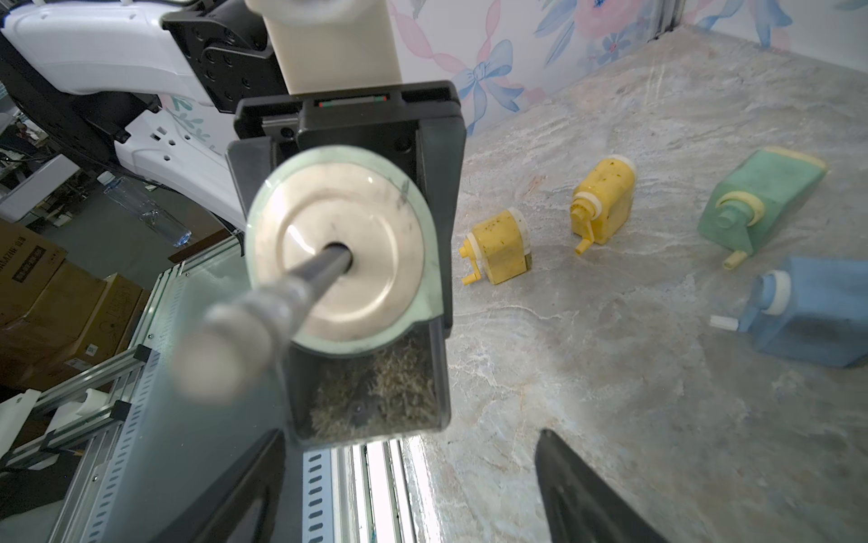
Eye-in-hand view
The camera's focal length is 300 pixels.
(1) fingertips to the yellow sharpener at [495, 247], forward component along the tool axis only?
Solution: Approximately 28.8 centimeters
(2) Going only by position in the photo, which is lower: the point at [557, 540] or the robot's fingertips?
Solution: The point at [557, 540]
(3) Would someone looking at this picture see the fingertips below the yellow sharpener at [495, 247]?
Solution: Yes
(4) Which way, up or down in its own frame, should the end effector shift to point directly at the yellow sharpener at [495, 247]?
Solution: Down
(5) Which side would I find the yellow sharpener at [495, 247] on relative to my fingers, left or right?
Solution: Right
